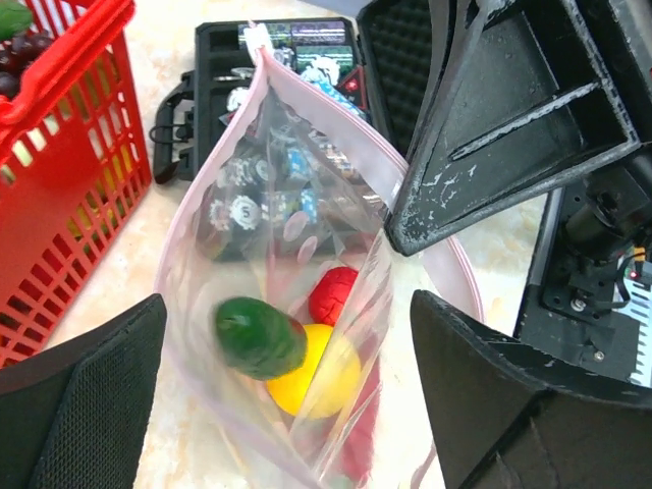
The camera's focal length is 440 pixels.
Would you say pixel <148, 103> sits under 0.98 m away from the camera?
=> yes
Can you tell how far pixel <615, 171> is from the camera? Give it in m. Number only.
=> 0.407
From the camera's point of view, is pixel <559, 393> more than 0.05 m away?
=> yes
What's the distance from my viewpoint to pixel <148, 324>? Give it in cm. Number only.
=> 12.2
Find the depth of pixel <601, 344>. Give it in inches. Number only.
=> 18.2
